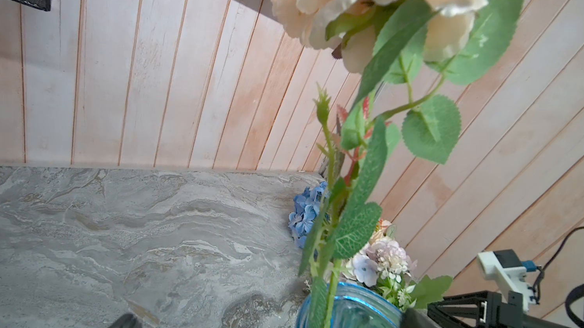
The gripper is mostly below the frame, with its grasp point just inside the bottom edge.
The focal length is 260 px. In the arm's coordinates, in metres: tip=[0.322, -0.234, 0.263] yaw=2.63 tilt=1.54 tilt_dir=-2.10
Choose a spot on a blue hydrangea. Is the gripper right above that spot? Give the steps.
Blue hydrangea: at (305, 213)
Spot straight below the gripper: below the image
Error right in the image ≈ 0.162 m
Error up in the image ≈ 0.373 m
Image right, in the arm's axes = (cos(yaw), sin(yaw)) = (cos(2.63), sin(2.63)) = (-0.872, 0.490)
Image up, in the arm's axes = (-sin(yaw), cos(yaw)) = (-0.490, -0.872)
Move = error right * image right + error up * image up = 0.162 * (-0.872, 0.490) + 0.373 * (-0.490, -0.872) = (-0.324, -0.246) m
Target = tip + move = (0.322, -0.234) + (-0.324, -0.246) = (-0.002, -0.480) m
Distance to move = sqrt((-0.324)^2 + (-0.246)^2) = 0.407 m
Lined up (within 0.02 m)? 0.407 >= 0.02, so no
